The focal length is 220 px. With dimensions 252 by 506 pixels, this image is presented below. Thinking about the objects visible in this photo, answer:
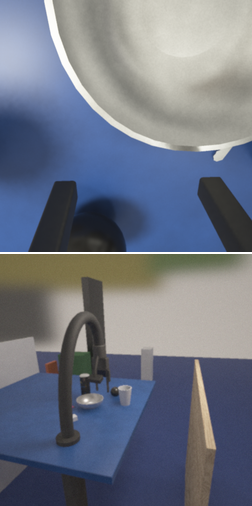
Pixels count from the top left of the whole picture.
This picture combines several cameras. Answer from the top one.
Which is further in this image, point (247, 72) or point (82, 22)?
point (247, 72)

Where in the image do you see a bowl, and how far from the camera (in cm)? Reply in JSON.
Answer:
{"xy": [178, 67], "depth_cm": 13.6}

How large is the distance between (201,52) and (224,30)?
0.054 ft

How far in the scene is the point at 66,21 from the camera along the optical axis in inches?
3.80

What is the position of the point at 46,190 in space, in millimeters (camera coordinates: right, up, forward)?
(-64, -51, 175)

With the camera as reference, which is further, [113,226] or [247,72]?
[113,226]

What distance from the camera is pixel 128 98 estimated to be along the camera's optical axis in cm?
12.4

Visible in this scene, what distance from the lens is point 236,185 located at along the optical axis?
0.599ft

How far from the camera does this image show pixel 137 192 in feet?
0.593

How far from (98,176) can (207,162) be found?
0.275 feet

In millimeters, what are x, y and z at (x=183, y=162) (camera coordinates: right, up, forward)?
(44, -28, 171)

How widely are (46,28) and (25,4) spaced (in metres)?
0.016

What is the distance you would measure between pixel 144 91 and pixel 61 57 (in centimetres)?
5.5

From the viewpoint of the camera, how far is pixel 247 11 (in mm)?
126

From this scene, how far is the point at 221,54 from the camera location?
5.30 inches

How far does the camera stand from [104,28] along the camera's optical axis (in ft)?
0.388

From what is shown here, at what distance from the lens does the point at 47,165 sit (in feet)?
0.545
